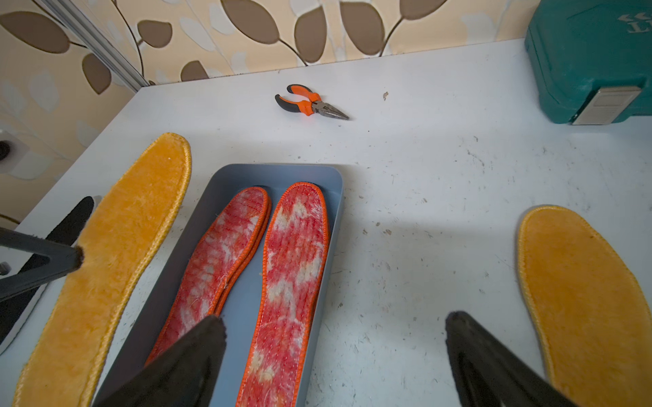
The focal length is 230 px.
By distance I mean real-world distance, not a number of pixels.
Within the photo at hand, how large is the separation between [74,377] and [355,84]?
0.456 meters

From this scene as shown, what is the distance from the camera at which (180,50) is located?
54.5 cm

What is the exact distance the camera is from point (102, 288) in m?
0.176

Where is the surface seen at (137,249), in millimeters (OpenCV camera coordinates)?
(-156, 38, 183)

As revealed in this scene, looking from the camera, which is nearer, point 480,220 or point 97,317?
point 97,317

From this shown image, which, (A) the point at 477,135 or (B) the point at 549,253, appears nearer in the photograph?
(B) the point at 549,253

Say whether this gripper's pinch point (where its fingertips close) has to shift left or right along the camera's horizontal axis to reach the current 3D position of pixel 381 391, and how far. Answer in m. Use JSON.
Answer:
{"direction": "right", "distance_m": 0.041}

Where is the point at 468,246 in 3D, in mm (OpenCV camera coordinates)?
(138, 44, 229)

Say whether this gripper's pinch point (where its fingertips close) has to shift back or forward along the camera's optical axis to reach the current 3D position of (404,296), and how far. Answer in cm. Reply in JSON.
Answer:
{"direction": "forward", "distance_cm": 12.5}

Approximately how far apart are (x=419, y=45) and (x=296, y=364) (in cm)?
49.5

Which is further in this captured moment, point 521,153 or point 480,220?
point 521,153

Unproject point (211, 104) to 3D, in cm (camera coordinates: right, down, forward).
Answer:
(-25.8, -19.1, 49.3)

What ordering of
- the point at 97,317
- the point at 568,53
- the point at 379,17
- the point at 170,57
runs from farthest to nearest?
the point at 170,57 → the point at 379,17 → the point at 568,53 → the point at 97,317

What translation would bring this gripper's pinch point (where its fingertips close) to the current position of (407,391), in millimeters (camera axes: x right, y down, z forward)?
(61, 95, 90)

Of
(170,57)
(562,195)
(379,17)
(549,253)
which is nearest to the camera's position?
(549,253)

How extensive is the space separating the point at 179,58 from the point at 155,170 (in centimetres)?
51.5

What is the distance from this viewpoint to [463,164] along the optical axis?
0.277 meters

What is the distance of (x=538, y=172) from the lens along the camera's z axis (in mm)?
250

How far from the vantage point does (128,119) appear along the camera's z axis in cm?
56.0

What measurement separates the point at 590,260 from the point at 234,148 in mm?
460

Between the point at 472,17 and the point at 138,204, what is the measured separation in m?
0.513

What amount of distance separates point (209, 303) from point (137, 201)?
11.8cm

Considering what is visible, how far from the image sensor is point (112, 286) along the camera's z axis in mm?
176

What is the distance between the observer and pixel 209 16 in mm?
468

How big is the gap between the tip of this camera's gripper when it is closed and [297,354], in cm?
13.2

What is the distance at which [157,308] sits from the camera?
249 mm

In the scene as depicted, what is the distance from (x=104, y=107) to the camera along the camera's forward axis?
0.612m
